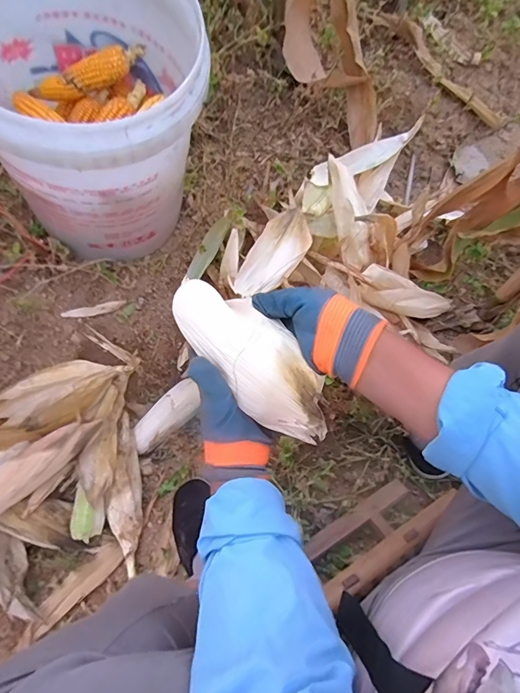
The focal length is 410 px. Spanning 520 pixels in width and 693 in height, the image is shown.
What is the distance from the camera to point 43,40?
59.9cm

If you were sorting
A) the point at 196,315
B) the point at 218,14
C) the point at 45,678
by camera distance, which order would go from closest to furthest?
1. the point at 45,678
2. the point at 196,315
3. the point at 218,14

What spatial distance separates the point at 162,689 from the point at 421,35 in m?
1.279

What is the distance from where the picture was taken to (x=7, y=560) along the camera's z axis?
662 mm

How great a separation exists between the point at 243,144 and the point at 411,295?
48.7 cm

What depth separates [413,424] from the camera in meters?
0.356

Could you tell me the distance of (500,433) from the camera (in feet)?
1.047

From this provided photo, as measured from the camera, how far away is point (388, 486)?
67.1 cm

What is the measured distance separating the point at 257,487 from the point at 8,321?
0.568 metres

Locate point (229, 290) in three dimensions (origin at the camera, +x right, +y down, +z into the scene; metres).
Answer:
(-0.049, -0.090, 0.658)

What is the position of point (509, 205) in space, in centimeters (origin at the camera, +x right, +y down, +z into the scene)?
(37.9, -21.5, 61.7)

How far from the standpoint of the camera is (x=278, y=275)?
0.666 metres

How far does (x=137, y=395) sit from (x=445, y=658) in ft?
2.037

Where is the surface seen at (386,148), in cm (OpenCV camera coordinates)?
(24.0, -37.5, 77.0)

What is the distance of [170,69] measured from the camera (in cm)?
62.0

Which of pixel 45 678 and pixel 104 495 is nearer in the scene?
pixel 45 678

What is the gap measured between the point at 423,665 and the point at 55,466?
58.6 cm

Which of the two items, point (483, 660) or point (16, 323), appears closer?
point (483, 660)

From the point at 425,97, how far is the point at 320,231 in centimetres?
55.2

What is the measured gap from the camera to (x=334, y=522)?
2.143 feet

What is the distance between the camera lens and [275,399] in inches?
14.79

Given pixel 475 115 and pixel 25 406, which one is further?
pixel 475 115

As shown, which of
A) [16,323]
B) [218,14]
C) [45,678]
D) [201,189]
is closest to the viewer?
[45,678]
